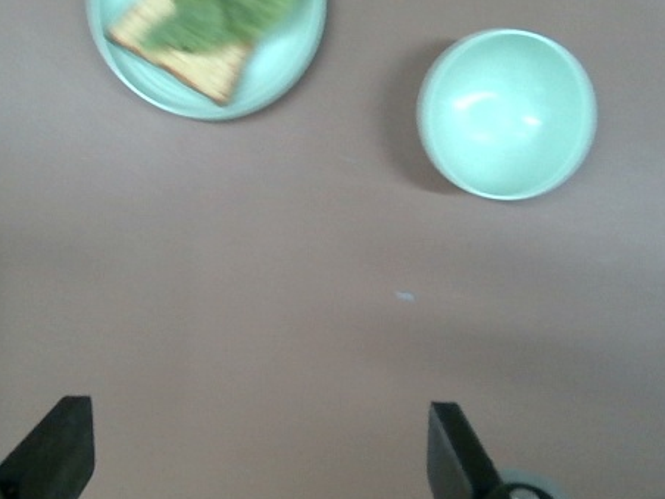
Query: Find the distance between the spot at (x=546, y=122) and the camera.
Result: 496 millimeters.
Query: Depth of the spot at (x=69, y=334) from the viewer?
Result: 525 millimeters, roughly.
Query: Measure how far the spot at (x=546, y=122) and the spot at (x=97, y=457) are from each other.
Result: My estimate is 514 millimeters.
Query: Is the gap between the camera and the spot at (x=314, y=162) smaller than 270 millimeters? Return a boolean.
Result: False
